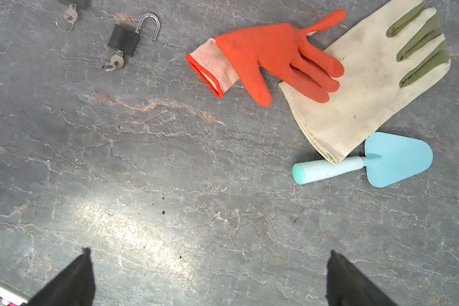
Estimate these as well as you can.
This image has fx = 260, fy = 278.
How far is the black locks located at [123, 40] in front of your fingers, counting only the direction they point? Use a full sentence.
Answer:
Depth-wise, along the approach, the black locks located at [123, 40] lie in front of the fingers by 27.2cm.
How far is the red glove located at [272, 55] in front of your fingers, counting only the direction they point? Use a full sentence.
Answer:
Depth-wise, along the approach, the red glove located at [272, 55] lies in front of the fingers by 26.6cm.
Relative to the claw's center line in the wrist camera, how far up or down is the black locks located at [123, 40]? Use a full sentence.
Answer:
The gripper-frame vertical offset from the gripper line to the black locks located at [123, 40] comes out to 2.7cm up.
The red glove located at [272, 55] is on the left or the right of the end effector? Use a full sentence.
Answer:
Relative to my fingers, the red glove located at [272, 55] is on my right.
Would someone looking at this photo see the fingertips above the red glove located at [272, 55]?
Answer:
No.
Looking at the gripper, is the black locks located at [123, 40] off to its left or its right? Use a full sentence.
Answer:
For alignment with the black locks located at [123, 40], the direction of travel is left.
